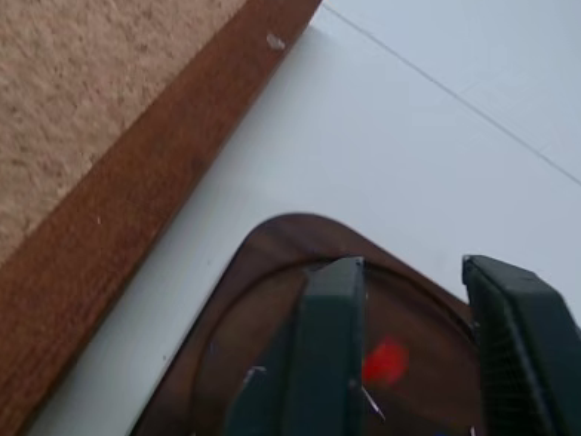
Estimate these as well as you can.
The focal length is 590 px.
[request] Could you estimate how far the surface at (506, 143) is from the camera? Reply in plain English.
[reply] Measured from the camera, the surface at (506, 143) is 0.237m away.
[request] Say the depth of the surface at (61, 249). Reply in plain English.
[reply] The camera is separated from the surface at (61, 249) by 0.115m.
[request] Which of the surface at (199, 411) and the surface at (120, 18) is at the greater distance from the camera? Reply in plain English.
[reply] When the surface at (199, 411) and the surface at (120, 18) are compared by camera distance, the farther is the surface at (120, 18).
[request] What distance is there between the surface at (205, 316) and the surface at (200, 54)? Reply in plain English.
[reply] The actual distance between the surface at (205, 316) and the surface at (200, 54) is close to 0.077m.
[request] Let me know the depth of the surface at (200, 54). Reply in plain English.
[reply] The camera sees the surface at (200, 54) at a depth of 0.164m.
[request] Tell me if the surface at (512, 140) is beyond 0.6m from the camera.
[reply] no
